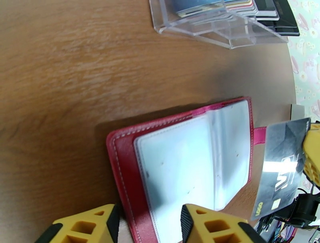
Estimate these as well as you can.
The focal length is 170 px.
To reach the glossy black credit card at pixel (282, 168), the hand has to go right.
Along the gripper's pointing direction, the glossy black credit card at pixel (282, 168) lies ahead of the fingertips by 0.013 metres.
